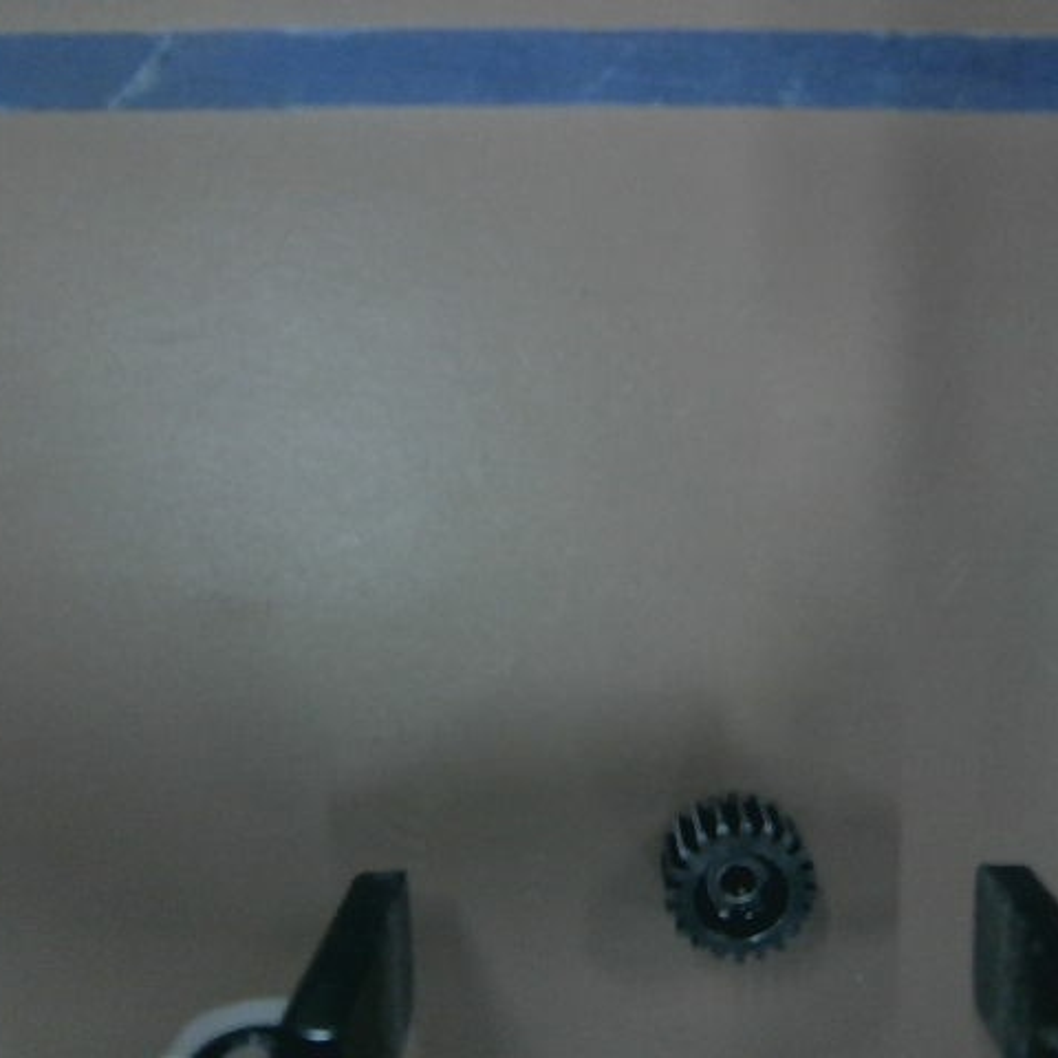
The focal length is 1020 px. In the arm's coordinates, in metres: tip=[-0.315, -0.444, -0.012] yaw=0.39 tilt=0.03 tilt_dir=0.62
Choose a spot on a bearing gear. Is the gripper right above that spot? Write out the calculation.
Bearing gear: at (737, 865)
Where the gripper would land: (686, 899)
Offset right in the image: about 0.007 m
Offset up in the image: about 0.009 m
Image right, in the arm's axes = (cos(yaw), sin(yaw)) = (cos(0.39), sin(0.39)) = (0.925, 0.380)
Image up, in the arm's axes = (-sin(yaw), cos(yaw)) = (-0.380, 0.925)
Move = offset right * image right + offset up * image up = 0.007 * (0.925, 0.380) + 0.009 * (-0.380, 0.925) = (0.003, 0.011) m
Target = tip + move = (-0.315, -0.444) + (0.003, 0.011) = (-0.312, -0.433) m
Length of the move = sqrt(0.003^2 + 0.011^2) = 0.011 m
Lined up (within 0.02 m)? 0.011 < 0.02, so yes
